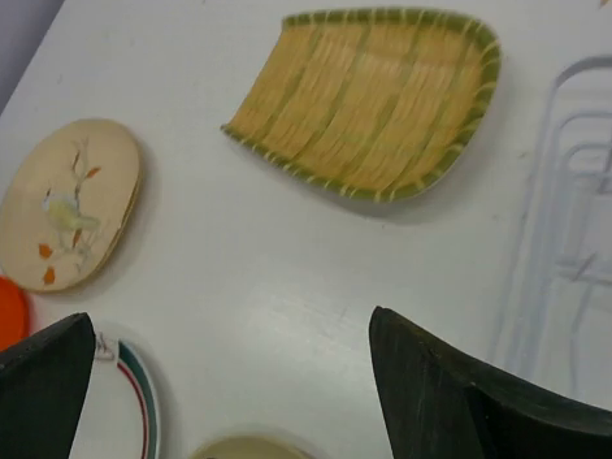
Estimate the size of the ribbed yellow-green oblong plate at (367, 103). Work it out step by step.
Physical span ≈ 16.4 cm
Edge pixels: (316, 185), (419, 7)
Span in pixels = sqrt((419 - 316)^2 + (185 - 7)^2) = 206 px
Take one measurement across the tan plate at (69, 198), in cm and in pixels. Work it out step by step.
Physical span ≈ 19.7 cm
Edge pixels: (26, 287), (109, 121)
Span in pixels = sqrt((109 - 26)^2 + (287 - 121)^2) = 186 px
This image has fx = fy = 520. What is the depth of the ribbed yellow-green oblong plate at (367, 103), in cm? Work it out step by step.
Depth = focal length * physical span / span in pixels = 520 * 16.4 / 206 = 41.4 cm
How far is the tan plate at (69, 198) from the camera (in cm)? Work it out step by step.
Depth = focal length * physical span / span in pixels = 520 * 19.7 / 186 = 55.1 cm
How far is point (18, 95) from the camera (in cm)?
68.7
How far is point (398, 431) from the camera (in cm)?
12.6
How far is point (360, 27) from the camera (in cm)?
43.0
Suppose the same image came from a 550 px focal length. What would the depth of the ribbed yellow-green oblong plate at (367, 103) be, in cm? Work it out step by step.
Depth = focal length * physical span / span in pixels = 550 * 16.4 / 206 = 43.8 cm
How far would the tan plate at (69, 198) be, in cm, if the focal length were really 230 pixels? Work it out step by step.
Depth = focal length * physical span / span in pixels = 230 * 19.7 / 186 = 24.4 cm
